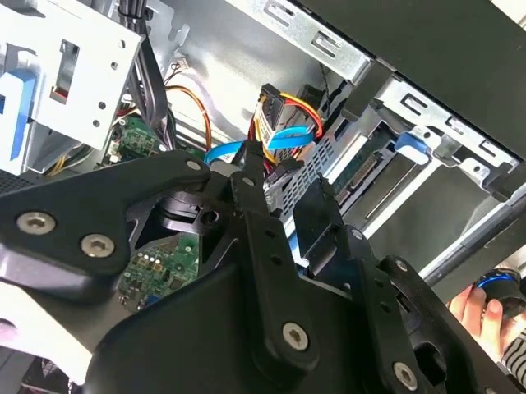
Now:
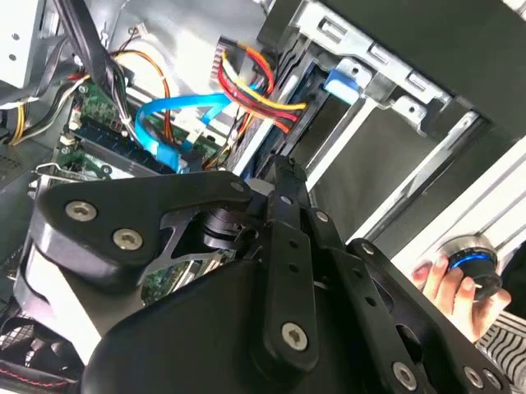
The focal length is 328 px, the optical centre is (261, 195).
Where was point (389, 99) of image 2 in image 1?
[453, 157]
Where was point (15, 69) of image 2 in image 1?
[97, 134]
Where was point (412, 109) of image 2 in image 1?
[477, 168]
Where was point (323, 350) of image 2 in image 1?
on the gripper
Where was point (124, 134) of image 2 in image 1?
hidden
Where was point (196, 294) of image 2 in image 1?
on the gripper
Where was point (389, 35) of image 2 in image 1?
[470, 111]
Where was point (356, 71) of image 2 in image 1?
[428, 134]
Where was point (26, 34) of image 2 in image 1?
[113, 103]
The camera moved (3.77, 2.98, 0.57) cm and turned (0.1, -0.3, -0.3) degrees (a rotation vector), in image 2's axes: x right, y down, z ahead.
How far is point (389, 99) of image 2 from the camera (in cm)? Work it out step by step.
Same point in image 1: (453, 157)
Lens distortion: small
With the camera's turn undone = (453, 157) rotated by (-0.1, 0.3, 0.3) degrees = (455, 158)
Shift in x = 455 - 389 = 66 px
Pixels from centre = 455 - 261 = 194 px
Depth = (focal length * move right - pixels from centre * move ahead) / shift = (328 * 3.77 - 194 * 0.57) / 66 = (1236.56 - 110.58) / 66 = 1125.98 / 66 = 17.1 cm
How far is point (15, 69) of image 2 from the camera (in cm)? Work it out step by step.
Same point in image 1: (97, 134)
Lens distortion: small
With the camera's turn undone = (97, 134) rotated by (-0.1, 0.3, 0.3) degrees = (100, 134)
Shift in x = 100 - 15 = 85 px
Pixels from centre = 100 - 261 = -161 px
Depth = (focal length * move right - pixels from centre * move ahead) / shift = (328 * 3.77 - (-161) * 0.57) / 85 = (1236.56 - (-91.77)) / 85 = 1328.33 / 85 = 15.6 cm
